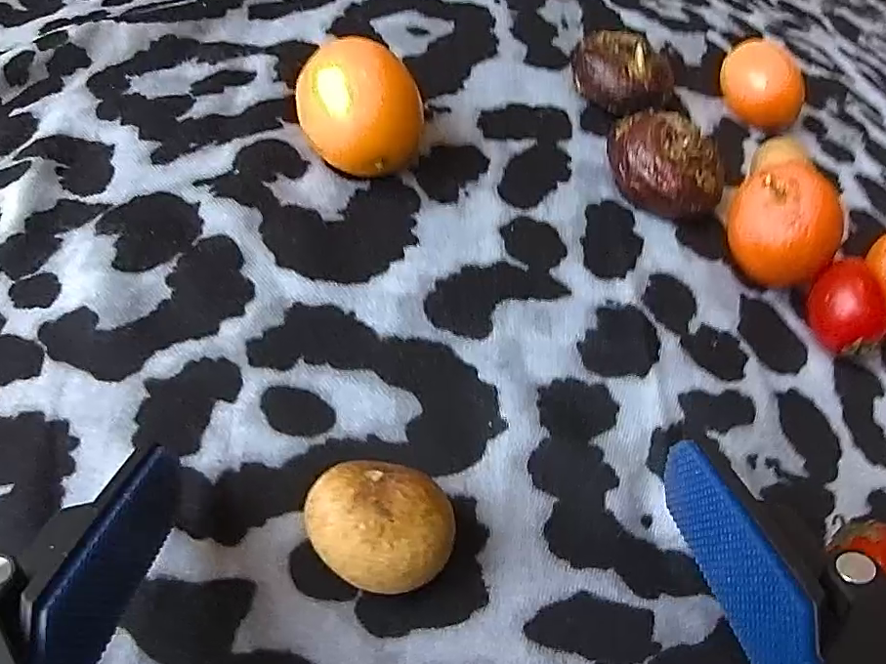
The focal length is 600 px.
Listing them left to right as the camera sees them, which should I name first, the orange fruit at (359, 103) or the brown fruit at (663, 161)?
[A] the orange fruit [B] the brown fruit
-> A
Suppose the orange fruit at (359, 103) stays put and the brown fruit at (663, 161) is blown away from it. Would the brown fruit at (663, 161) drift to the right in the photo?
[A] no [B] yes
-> B
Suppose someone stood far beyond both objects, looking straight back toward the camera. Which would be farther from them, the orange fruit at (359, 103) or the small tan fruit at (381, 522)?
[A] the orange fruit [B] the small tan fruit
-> B
